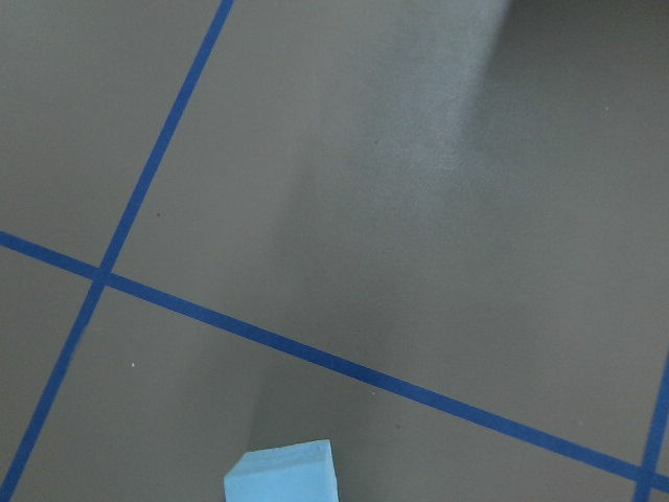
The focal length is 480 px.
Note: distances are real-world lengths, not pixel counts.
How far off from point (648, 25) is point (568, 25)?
61 millimetres

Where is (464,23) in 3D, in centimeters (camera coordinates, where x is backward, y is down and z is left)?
(-37.2, -17.5, -10.0)

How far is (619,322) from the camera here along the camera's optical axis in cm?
33.1

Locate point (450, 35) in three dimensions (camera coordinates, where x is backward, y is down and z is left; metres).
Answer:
(-0.371, -0.165, -0.089)

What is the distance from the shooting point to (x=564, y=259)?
33.9 cm

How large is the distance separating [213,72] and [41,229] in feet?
0.575

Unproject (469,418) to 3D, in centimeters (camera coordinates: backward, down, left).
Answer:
(-32.4, 11.4, -9.1)

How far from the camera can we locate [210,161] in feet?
1.187

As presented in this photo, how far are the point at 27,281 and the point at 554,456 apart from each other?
38.8cm

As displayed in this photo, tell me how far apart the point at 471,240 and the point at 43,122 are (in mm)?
337

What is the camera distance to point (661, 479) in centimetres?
31.4

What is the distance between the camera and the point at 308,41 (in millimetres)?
375

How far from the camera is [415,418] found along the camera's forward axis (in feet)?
1.067

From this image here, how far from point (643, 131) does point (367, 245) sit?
220 millimetres

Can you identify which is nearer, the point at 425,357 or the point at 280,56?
the point at 425,357

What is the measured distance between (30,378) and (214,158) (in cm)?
20.4

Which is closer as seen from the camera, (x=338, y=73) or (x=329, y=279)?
(x=329, y=279)

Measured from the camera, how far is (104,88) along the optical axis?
1.230ft

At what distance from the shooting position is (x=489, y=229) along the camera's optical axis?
1.131 ft

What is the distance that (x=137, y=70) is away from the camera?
1.236 ft

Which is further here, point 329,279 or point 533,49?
point 533,49
